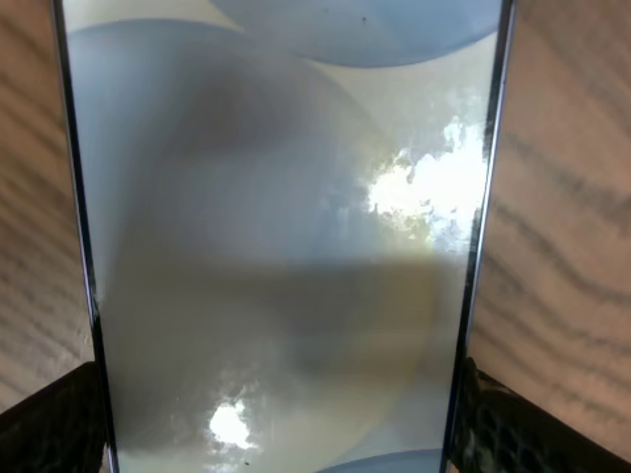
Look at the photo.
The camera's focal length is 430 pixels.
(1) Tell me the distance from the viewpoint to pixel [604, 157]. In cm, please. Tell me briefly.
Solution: The z-distance from the camera to pixel [604, 157] is 9.1 centimeters.
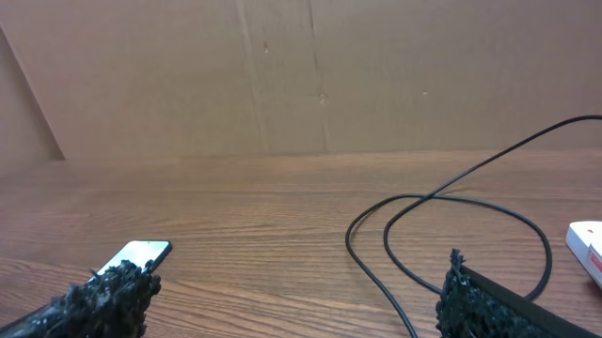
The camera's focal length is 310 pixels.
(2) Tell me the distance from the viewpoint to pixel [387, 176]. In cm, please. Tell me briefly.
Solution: The z-distance from the camera to pixel [387, 176] is 52.7 centimeters.
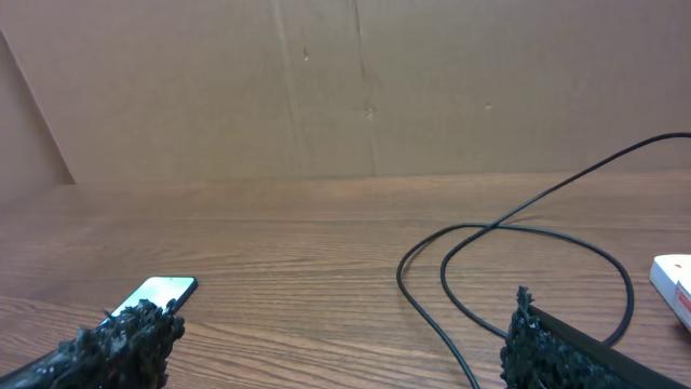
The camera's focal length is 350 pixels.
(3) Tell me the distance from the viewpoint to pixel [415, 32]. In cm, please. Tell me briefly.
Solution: The z-distance from the camera to pixel [415, 32] is 53.7 centimeters.
